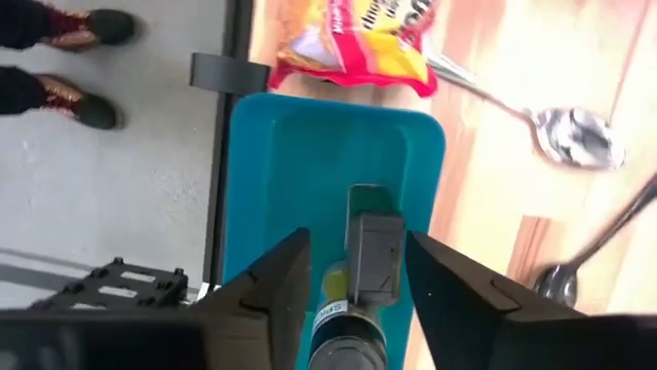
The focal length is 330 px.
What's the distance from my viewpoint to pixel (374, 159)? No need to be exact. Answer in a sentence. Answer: That's 261 mm.
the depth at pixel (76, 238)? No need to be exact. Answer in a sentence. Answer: The camera is 1214 mm from pixel (76, 238).
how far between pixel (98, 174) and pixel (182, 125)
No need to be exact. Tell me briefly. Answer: Around 360 mm.
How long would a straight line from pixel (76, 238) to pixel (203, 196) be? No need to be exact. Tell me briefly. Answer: ~524 mm
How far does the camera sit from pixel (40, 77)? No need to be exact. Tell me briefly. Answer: Estimated at 1028 mm.
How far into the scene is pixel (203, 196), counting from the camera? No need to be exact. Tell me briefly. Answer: 1149 mm from the camera.
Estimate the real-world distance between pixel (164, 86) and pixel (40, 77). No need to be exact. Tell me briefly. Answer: 365 mm
